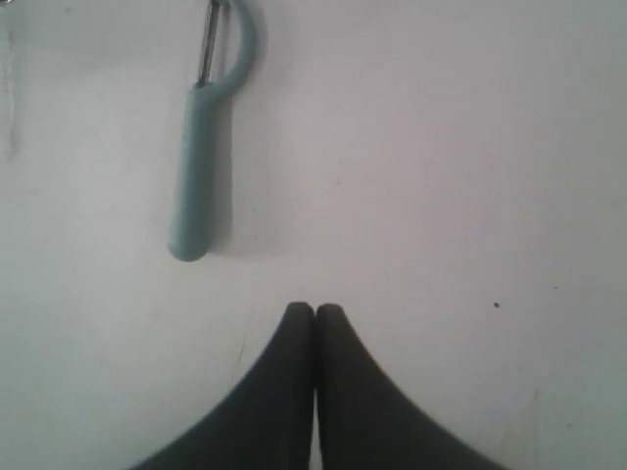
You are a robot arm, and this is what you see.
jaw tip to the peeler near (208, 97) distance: 19.5 cm
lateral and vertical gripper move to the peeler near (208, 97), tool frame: left: 5.7 cm, then up: 3.7 cm
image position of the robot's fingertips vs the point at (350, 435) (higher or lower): higher
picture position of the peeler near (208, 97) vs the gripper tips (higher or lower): higher
